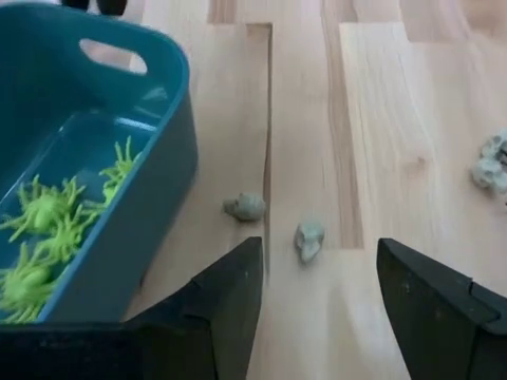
### Answer left or right: which side of the teal bin @ (58, 105) is the hand on in the photo?
right

### is the lime green spider @ (60, 244) on the left or right of the robot's hand in this shot?
left

### Would going 17 centimeters forward leave the gripper's fingertips short of the teal bin @ (58, 105)?
no

### On the screen, to get to the lime green spider @ (60, 244), which vertical direction does the teal bin @ (58, 105) need to take?
down

